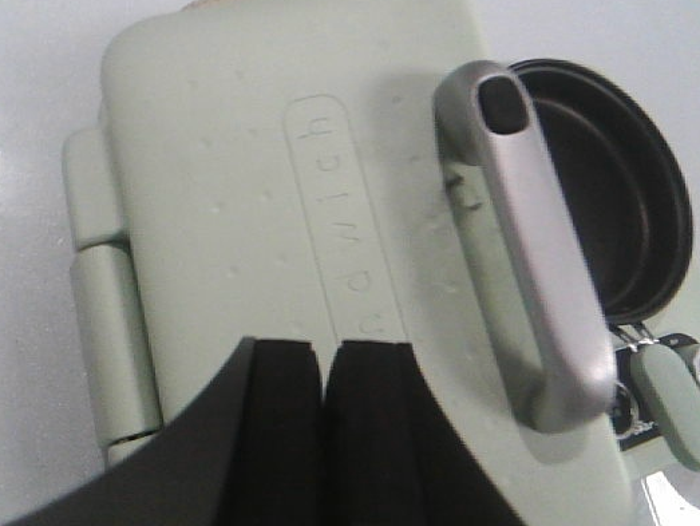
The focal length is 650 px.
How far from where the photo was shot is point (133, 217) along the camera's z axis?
9.35 inches

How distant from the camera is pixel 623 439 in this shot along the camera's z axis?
13.87 inches

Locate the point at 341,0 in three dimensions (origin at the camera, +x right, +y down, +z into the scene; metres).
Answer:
(-0.003, -0.104, 0.259)

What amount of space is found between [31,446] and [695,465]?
0.318 metres

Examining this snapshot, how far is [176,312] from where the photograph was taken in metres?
0.229

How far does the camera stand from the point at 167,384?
0.746 feet

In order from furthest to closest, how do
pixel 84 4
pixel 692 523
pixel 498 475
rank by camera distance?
pixel 692 523 → pixel 84 4 → pixel 498 475

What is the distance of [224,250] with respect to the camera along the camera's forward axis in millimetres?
232

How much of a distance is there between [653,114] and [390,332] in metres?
0.448

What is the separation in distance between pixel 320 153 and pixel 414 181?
3.7 cm

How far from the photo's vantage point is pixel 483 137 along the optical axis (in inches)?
8.27

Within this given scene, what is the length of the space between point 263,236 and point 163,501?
169 millimetres

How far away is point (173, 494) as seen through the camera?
7.1 centimetres

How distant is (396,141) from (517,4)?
36.1 centimetres

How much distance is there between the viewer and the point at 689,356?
39.1 centimetres

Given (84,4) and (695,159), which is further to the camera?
(695,159)

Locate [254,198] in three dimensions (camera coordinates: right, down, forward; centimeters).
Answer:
(-3.5, -2.3, 23.8)

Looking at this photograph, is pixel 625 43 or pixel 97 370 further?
pixel 625 43

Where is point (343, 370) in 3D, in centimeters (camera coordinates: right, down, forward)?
(-0.1, 1.7, 10.3)

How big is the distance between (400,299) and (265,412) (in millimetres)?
147

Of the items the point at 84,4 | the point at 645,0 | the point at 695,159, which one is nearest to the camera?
the point at 84,4

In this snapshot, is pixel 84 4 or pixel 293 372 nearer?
pixel 293 372

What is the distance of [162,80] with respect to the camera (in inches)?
9.65
